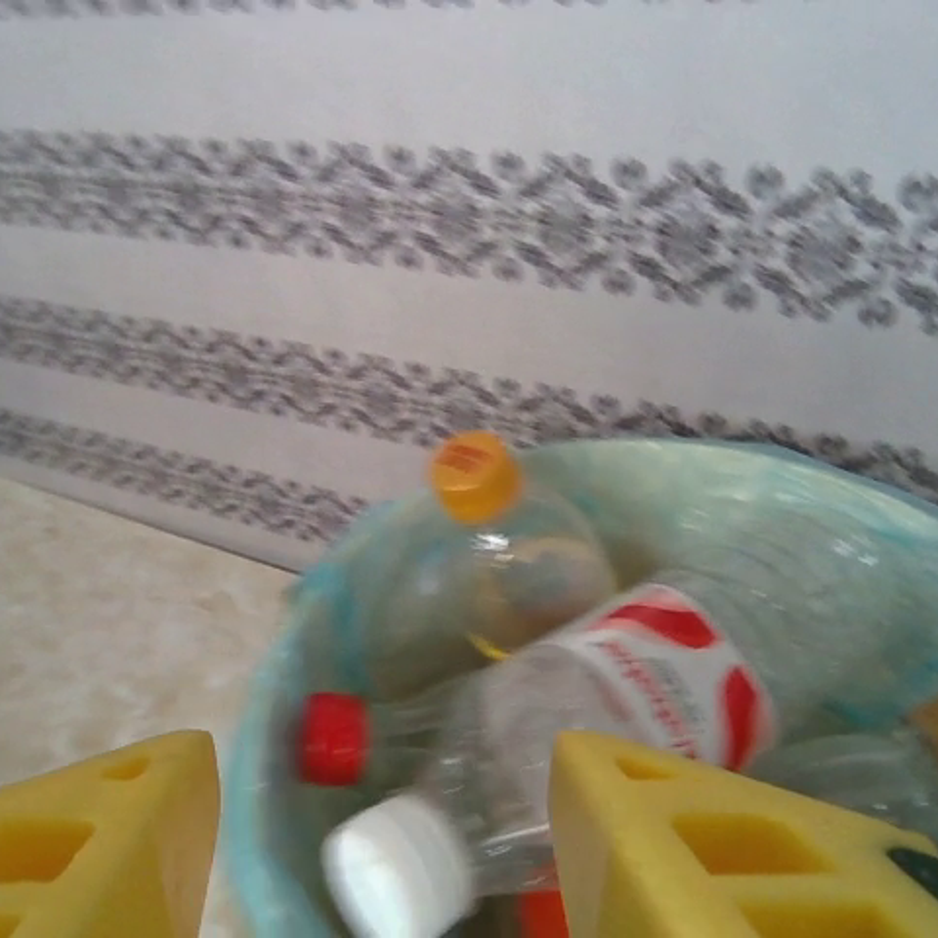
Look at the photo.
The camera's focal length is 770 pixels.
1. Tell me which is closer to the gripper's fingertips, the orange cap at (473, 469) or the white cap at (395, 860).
the white cap
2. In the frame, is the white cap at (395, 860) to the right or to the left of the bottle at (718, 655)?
left
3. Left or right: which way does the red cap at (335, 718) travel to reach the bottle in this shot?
right
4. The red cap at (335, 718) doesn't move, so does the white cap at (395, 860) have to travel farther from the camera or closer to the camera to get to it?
farther
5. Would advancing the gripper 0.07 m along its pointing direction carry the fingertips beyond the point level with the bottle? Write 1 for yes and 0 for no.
0
